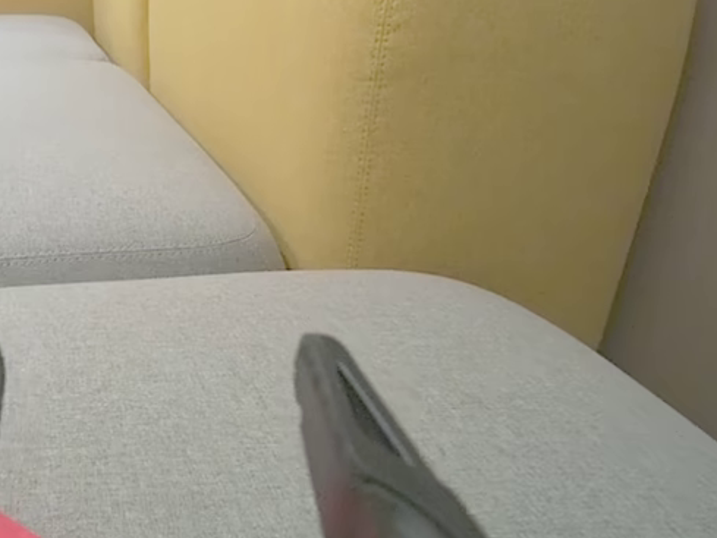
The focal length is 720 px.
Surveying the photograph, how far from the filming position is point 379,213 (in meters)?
0.653

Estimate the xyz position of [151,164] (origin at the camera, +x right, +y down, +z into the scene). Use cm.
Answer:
(-22.1, -11.6, 77.3)

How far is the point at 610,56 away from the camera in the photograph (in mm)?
678

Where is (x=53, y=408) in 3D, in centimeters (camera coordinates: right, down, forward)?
(-13.8, 6.5, 31.0)

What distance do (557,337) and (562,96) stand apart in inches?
10.43

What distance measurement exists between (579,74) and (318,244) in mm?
250

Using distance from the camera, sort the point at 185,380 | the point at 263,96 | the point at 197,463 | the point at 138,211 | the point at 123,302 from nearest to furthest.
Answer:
the point at 197,463
the point at 185,380
the point at 123,302
the point at 138,211
the point at 263,96

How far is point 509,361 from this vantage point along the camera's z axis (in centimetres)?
43.9

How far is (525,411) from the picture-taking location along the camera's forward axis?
39.1cm

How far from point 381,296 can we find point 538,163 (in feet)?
0.847

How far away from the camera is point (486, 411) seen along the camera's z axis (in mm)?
382

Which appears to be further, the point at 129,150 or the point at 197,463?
the point at 129,150

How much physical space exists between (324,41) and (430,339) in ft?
1.066

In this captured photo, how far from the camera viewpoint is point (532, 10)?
63.4 cm

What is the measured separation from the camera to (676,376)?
77.5 centimetres

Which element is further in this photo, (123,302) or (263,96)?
(263,96)

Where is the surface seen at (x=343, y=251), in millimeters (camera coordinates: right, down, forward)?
(-14, -16, 662)

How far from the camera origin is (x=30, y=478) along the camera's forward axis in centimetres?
26.5

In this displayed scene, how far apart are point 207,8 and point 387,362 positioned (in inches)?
30.72

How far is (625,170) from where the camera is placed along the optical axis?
28.99 inches

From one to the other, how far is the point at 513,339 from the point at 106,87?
3.036 ft

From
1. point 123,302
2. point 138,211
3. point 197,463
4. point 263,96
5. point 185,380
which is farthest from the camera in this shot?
point 263,96

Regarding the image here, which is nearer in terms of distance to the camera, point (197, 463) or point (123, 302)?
point (197, 463)
